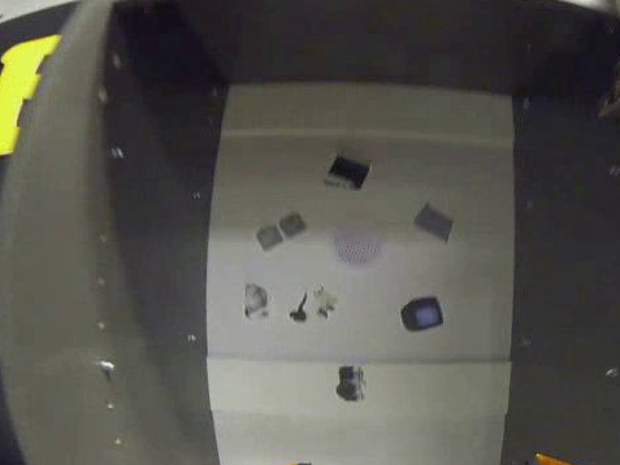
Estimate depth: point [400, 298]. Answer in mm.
Depth: 445 mm.
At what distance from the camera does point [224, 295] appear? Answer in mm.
Estimated at 463 mm.
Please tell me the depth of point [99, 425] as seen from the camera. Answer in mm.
Close to 231 mm.
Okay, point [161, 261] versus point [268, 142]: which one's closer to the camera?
Point [161, 261] is closer.
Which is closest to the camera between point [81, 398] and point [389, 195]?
Point [81, 398], I think.
